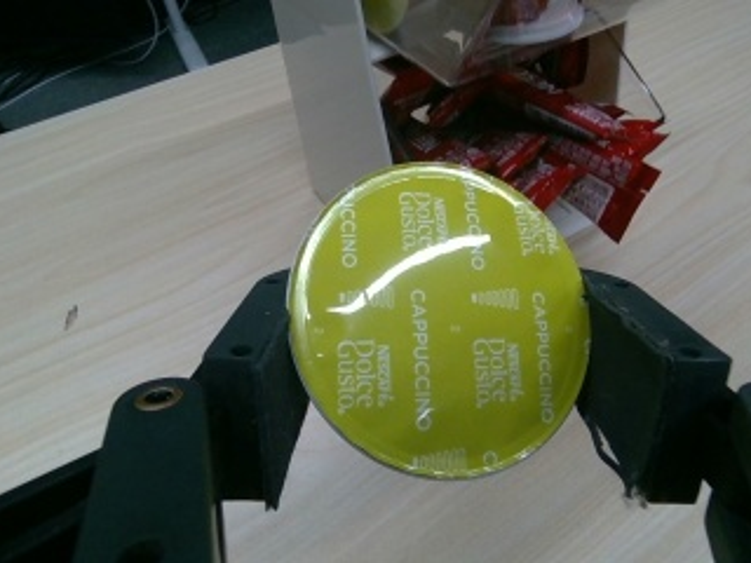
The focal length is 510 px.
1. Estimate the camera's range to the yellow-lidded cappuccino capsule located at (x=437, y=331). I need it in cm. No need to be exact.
Roughly 8 cm
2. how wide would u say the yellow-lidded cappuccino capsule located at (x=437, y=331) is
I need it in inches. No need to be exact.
Roughly 2 in
